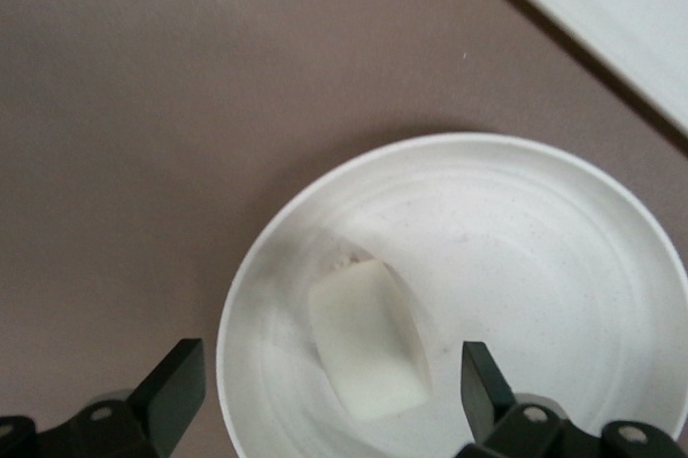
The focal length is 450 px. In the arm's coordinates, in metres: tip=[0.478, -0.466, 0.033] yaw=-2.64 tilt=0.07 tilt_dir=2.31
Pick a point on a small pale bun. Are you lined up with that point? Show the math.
Small pale bun: pixel (369, 340)
Spot straight below the gripper: (332, 368)
Error right in the image ≈ 0.013 m
Error up in the image ≈ 0.011 m
Image right, in the arm's axes = (cos(yaw), sin(yaw)) = (cos(-2.64), sin(-2.64)) = (-0.877, -0.481)
Image up, in the arm's axes = (-sin(yaw), cos(yaw)) = (0.481, -0.877)
Move = error right × image right + error up × image up = 0.013 × (-0.877, -0.481) + 0.011 × (0.481, -0.877) = (-0.006, -0.016) m
Target = tip + move = (0.478, -0.466) + (-0.006, -0.016) = (0.472, -0.482) m
Length of the move = √((-0.006)² + (-0.016)²) = 0.017 m
Lined up (within 0.02 m)? 0.017 < 0.02, so yes
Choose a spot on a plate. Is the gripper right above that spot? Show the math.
Plate: pixel (542, 264)
Spot straight below the gripper: (332, 368)
Error right in the image ≈ 0.091 m
Error up in the image ≈ 0.027 m
Image right, in the arm's axes = (cos(yaw), sin(yaw)) = (cos(-2.64), sin(-2.64)) = (-0.877, -0.481)
Image up, in the arm's axes = (-sin(yaw), cos(yaw)) = (0.481, -0.877)
Move = error right × image right + error up × image up = 0.091 × (-0.877, -0.481) + 0.027 × (0.481, -0.877) = (-0.067, -0.067) m
Target = tip + move = (0.478, -0.466) + (-0.067, -0.067) = (0.411, -0.533) m
Length of the move = √((-0.067)² + (-0.067)²) = 0.095 m
Lined up (within 0.02 m)? 0.095 ≥ 0.02, so no
